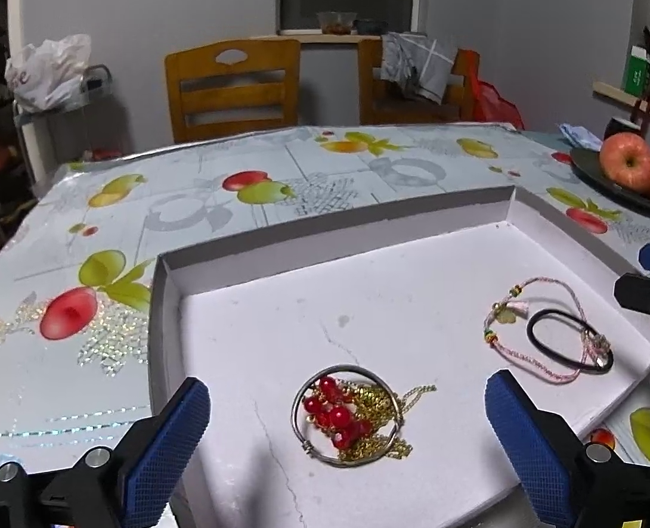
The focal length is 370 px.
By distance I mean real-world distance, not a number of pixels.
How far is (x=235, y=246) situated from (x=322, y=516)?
0.164 m

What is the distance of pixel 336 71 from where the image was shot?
1.167m

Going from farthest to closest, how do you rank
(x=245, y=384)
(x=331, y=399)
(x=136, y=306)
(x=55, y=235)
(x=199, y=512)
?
(x=55, y=235)
(x=136, y=306)
(x=245, y=384)
(x=331, y=399)
(x=199, y=512)

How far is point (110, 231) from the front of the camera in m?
0.309

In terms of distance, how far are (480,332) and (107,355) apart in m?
0.227

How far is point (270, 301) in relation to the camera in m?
0.227

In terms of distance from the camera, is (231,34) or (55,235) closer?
(55,235)

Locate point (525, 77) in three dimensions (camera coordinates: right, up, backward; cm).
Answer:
(73.9, 72.0, -110.8)

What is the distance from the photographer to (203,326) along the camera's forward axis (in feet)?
0.689

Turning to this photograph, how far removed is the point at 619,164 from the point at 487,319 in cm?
35.6

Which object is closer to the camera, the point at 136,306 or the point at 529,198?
the point at 136,306

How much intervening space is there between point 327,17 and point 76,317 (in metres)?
1.245

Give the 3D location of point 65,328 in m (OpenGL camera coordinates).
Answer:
(-0.182, -0.042, -0.207)

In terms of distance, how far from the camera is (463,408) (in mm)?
161

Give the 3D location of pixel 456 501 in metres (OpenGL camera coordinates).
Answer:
(0.054, -0.099, -0.123)

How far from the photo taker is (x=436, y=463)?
13.9 centimetres

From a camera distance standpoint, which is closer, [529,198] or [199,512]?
[199,512]

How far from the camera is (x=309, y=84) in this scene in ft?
3.870

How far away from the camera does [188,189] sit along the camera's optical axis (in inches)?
14.68

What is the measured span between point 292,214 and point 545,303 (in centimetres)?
22.0

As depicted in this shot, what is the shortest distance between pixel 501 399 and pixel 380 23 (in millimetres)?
1342

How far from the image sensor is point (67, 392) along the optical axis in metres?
0.166

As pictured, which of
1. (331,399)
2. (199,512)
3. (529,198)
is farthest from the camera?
(529,198)
